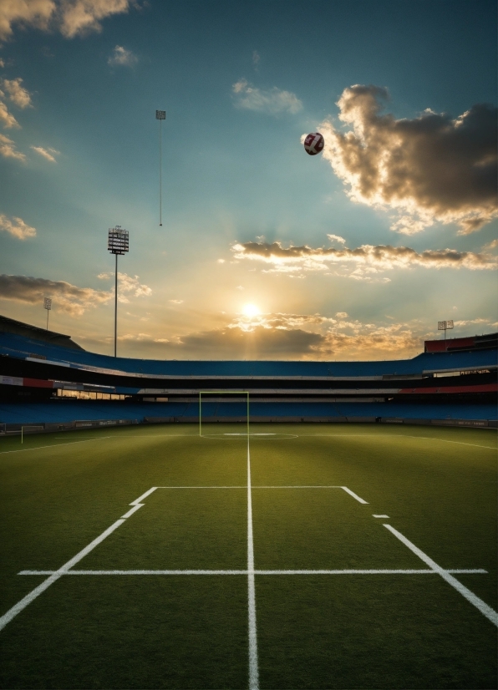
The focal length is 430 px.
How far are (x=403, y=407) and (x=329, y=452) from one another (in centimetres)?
4471

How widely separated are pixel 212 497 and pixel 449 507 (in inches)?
229

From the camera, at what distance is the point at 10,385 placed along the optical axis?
146 feet

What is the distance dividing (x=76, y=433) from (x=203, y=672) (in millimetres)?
34558

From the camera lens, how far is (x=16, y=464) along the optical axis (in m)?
17.5

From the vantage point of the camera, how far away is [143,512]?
9.71 m

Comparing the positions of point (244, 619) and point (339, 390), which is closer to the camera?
point (244, 619)

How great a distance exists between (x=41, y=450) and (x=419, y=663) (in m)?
22.5

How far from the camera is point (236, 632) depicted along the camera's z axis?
4.61 meters

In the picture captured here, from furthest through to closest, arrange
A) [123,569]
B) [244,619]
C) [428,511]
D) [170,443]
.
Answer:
[170,443]
[428,511]
[123,569]
[244,619]

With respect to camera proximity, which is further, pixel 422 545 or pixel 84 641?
pixel 422 545

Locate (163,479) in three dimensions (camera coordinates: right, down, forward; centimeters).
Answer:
(-276, 435, 1389)

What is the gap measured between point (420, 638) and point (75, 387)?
176 feet

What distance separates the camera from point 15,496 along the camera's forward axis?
11547 mm

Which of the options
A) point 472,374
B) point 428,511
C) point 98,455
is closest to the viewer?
point 428,511

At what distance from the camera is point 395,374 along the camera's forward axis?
6550 cm

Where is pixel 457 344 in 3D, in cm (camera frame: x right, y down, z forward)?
(3138, -6, 6488)

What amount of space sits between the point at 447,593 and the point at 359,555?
1.57 metres

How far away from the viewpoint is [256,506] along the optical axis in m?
10.3

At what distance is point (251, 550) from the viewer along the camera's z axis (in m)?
7.18

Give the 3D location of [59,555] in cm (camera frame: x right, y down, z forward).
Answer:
(-308, 342, 701)

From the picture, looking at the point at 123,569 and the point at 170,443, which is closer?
the point at 123,569

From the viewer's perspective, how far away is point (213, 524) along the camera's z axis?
345 inches
